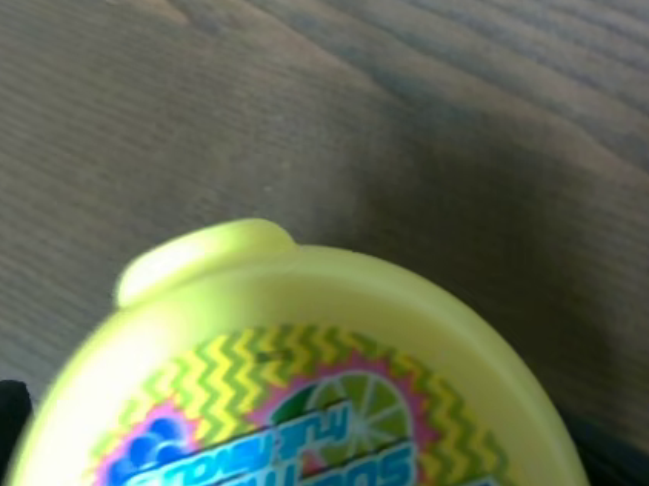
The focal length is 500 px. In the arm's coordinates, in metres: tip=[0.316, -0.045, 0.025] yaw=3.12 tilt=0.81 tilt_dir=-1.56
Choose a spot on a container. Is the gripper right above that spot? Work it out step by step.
Container: pixel (286, 380)
Where the gripper would land: (252, 410)
Offset right in the image: about 0.006 m
Offset up in the image: about 0.003 m
Image right, in the arm's axes = (cos(yaw), sin(yaw)) = (cos(3.12), sin(3.12)) = (-1.000, 0.022)
Image up, in the arm's axes = (-sin(yaw), cos(yaw)) = (-0.022, -1.000)
Move = offset right * image right + offset up * image up = 0.006 * (-1.000, 0.022) + 0.003 * (-0.022, -1.000) = (-0.006, -0.003) m
Target = tip + move = (0.316, -0.045) + (-0.006, -0.003) = (0.310, -0.048) m
Length of the move = sqrt((-0.006)^2 + (-0.003)^2) = 0.007 m
Lined up (within 0.02 m)? 0.007 < 0.02, so yes
